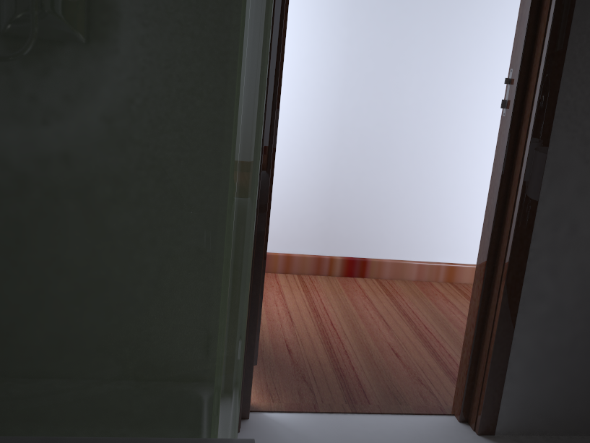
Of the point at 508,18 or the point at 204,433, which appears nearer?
the point at 204,433

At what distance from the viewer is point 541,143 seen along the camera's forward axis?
1.80 m

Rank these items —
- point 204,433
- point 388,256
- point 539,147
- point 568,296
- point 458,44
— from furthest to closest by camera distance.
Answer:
point 388,256 → point 458,44 → point 568,296 → point 539,147 → point 204,433

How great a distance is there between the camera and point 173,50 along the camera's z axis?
92 centimetres

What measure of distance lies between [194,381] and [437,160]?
8.63 ft

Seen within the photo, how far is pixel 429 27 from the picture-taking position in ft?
10.7

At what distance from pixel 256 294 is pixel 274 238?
1.54 m

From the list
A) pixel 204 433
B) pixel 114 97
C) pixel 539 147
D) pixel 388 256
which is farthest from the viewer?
pixel 388 256

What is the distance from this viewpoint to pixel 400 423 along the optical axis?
6.65 ft

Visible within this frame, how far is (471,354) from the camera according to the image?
6.62 ft

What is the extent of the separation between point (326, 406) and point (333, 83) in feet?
5.79

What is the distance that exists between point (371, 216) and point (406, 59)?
0.84 m

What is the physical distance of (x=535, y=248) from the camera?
73.9 inches

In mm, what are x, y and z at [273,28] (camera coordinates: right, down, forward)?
(-55, -492, 1644)

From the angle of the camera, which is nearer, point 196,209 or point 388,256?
point 196,209

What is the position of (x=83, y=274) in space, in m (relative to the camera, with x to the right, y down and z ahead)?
(-0.32, 0.08, 0.97)

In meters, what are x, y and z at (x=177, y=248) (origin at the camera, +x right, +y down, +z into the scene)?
(-0.18, 0.04, 0.98)

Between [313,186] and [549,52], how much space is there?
1.76m

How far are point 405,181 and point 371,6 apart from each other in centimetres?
91

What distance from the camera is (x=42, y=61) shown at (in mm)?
899

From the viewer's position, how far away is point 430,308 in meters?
3.12

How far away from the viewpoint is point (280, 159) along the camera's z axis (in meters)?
3.32

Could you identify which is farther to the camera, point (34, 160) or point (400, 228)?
point (400, 228)
